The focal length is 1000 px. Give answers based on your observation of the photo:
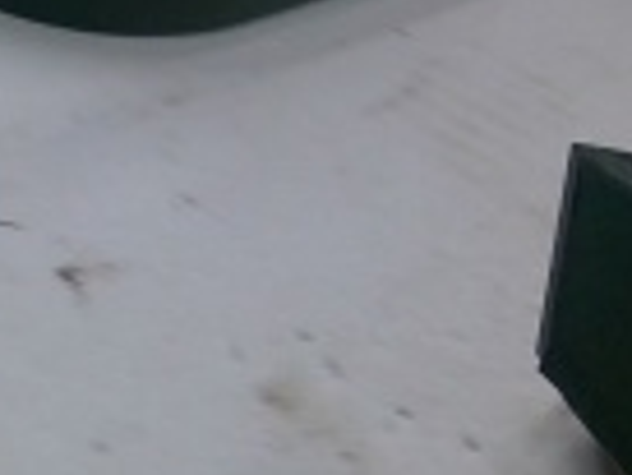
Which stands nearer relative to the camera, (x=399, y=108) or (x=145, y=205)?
(x=145, y=205)

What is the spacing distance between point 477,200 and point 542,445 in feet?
0.256

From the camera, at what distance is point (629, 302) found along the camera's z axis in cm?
10.0

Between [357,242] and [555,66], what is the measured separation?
0.129m

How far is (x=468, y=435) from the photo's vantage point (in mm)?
216

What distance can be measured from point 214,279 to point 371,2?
0.156 m

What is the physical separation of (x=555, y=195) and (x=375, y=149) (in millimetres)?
50

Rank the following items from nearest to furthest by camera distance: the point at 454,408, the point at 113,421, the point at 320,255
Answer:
the point at 113,421 → the point at 454,408 → the point at 320,255

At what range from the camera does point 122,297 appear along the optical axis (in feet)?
0.704

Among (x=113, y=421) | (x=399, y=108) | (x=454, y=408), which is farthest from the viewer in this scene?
(x=399, y=108)

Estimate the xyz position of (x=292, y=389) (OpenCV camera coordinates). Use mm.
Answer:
(-5, 31, 210)

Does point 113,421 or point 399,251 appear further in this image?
point 399,251

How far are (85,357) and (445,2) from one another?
21.5 cm

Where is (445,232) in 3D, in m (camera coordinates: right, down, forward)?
(0.031, -0.001, 0.264)

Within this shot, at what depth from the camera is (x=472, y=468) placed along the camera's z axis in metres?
0.210

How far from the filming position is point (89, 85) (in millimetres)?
269

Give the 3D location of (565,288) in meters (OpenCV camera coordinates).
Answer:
(0.025, 0.005, 0.111)

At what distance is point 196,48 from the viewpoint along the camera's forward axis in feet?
0.973

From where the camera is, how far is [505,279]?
10.12 inches

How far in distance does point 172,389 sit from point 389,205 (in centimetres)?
8.9

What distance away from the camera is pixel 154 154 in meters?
0.254

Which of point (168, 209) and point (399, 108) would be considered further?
point (399, 108)

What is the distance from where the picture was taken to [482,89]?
0.323 metres
